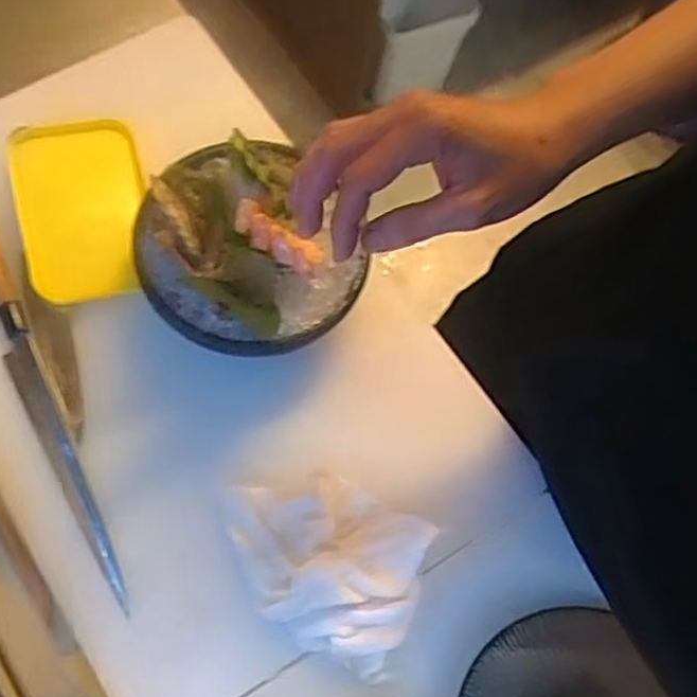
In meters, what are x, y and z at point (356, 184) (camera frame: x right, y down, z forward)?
(0.002, -0.088, 0.417)

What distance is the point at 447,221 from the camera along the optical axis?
434mm

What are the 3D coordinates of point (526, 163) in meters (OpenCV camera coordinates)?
(0.092, -0.097, 0.423)

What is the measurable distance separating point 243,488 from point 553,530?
258 mm

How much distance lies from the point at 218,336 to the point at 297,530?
0.546 ft

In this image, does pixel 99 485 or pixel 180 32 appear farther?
pixel 180 32

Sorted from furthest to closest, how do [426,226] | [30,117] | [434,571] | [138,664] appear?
[30,117] > [434,571] > [138,664] > [426,226]

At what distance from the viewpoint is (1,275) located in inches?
25.66

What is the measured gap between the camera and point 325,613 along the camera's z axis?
0.538m

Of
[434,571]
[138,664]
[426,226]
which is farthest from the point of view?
[434,571]

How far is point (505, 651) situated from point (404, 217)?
1.106 feet

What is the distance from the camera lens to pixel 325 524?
574 millimetres

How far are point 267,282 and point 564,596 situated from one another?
1.126 ft

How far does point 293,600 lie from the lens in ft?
1.795

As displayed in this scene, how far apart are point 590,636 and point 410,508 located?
0.535 ft

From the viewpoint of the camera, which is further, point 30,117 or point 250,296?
point 30,117

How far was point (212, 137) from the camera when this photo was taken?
95.4 cm

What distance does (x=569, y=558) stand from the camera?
0.611 metres

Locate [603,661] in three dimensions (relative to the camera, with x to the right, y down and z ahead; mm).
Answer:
(190, 238, 570)

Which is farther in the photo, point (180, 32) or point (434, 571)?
point (180, 32)

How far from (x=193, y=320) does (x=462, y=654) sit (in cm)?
33.2

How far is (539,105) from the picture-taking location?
1.441ft

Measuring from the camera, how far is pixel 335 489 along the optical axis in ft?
1.962
